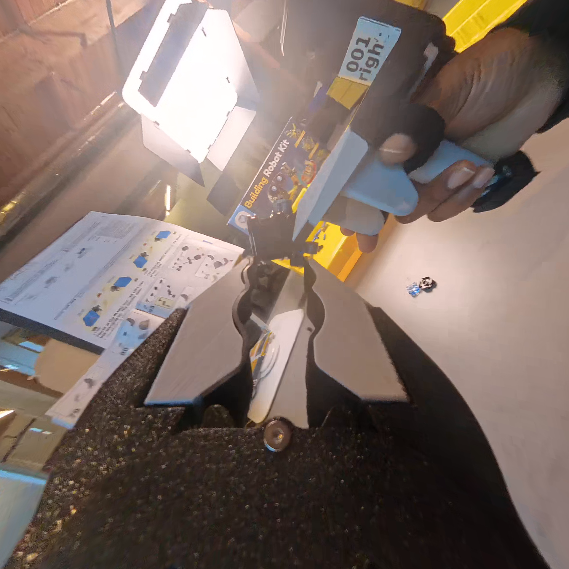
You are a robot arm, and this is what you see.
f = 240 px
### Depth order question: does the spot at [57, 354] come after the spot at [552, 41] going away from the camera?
Yes

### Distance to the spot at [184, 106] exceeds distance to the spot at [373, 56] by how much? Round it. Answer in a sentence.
The gap is 35 cm.

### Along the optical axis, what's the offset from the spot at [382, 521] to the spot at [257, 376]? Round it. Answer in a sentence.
I'd say 46 cm.

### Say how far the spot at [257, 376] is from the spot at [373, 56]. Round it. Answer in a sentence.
I'd say 50 cm.

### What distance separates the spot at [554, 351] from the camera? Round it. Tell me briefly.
16 cm.

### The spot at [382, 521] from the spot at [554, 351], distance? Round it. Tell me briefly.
Just about 20 cm.

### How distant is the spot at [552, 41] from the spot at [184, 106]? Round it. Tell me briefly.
About 60 cm, straight-line.

